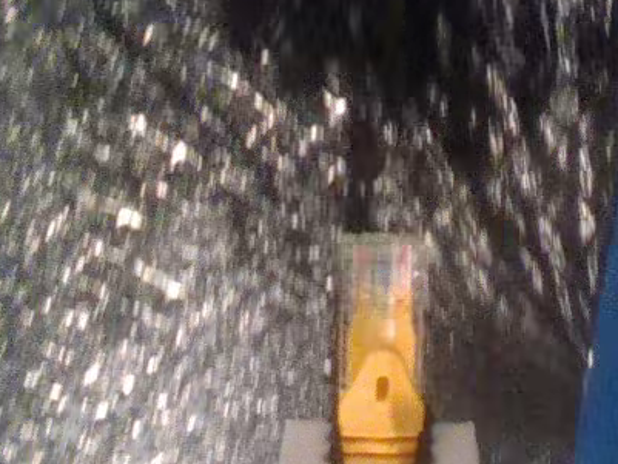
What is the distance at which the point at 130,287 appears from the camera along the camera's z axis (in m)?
0.194

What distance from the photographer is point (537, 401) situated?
0.226 m

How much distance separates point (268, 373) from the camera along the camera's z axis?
21.1 centimetres

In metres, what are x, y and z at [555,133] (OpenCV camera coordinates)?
(0.050, -0.020, 0.187)

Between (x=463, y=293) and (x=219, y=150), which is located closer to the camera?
(x=219, y=150)

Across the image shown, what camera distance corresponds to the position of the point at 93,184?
181 millimetres

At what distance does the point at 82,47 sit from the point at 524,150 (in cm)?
8.7

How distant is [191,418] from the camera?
214 mm

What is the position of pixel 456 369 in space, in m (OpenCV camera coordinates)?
(0.035, 0.032, 0.217)

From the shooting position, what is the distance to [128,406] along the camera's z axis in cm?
21.0

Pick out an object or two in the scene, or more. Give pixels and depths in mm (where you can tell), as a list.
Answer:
- glittering black mat (85, 275): 192 mm
- cable (379, 407)

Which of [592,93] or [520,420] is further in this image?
[520,420]

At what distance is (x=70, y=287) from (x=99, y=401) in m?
0.030

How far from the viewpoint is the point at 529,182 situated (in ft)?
0.632

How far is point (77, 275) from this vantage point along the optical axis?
191 millimetres

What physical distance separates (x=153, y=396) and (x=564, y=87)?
11.0 centimetres

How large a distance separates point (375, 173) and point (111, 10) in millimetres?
58

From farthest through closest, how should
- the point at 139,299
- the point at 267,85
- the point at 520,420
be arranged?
the point at 520,420, the point at 139,299, the point at 267,85
